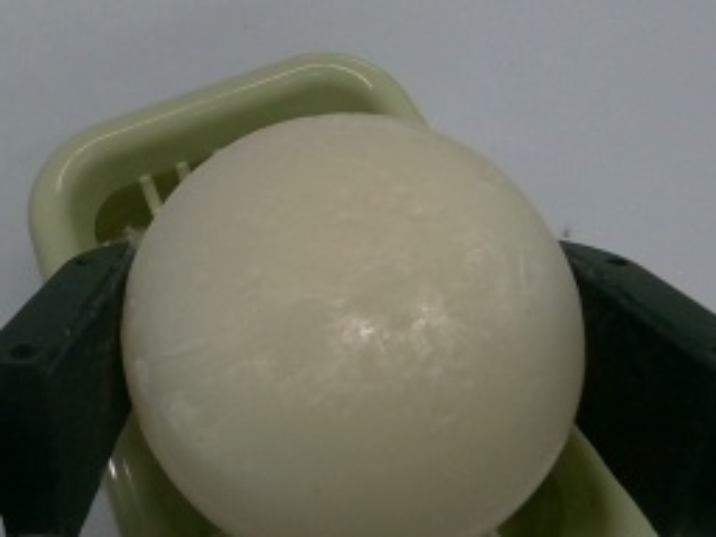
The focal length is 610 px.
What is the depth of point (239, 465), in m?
0.07
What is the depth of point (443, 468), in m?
0.07
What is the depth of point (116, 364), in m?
0.09
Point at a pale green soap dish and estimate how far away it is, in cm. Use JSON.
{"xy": [574, 535], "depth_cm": 10.6}
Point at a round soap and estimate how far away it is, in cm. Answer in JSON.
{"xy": [353, 328], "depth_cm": 7.1}
